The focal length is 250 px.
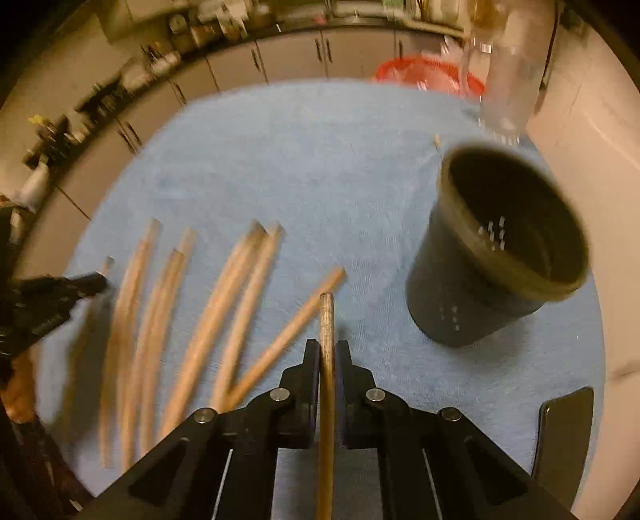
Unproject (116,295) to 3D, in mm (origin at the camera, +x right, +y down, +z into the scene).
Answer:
(-201, 12, 175)

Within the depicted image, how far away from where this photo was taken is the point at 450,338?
0.119m

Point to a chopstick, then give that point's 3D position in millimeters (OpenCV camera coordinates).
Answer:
(326, 316), at (2, 18, 129)

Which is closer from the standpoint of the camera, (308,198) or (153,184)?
(308,198)

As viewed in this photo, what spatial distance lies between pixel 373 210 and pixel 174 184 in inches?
8.95

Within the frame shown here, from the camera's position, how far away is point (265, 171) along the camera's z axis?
0.711 ft

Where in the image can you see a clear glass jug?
[508,80]

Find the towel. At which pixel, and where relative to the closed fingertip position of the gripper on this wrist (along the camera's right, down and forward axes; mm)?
(320, 168), offset (-3, -142, 81)

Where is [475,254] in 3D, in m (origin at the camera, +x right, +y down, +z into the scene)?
(0.046, -0.009, 0.065)

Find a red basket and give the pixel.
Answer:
[428, 74]

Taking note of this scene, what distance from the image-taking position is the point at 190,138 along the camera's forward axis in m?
0.284

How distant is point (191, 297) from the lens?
0.544 feet

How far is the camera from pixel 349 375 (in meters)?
0.091

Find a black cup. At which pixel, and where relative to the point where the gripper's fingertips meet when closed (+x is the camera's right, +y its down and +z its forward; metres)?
(500, 260), offset (0.051, -0.043, -0.071)

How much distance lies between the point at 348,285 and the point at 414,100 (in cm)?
31.9

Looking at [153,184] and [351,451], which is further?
[153,184]

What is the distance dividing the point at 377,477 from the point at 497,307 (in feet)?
0.365

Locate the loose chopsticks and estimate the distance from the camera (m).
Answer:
(214, 316), 0.154 m

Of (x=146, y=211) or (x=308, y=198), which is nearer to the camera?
(x=308, y=198)

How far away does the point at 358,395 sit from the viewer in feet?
0.261

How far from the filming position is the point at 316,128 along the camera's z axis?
0.803 ft

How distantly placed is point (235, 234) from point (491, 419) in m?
0.228

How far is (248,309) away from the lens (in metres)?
0.154
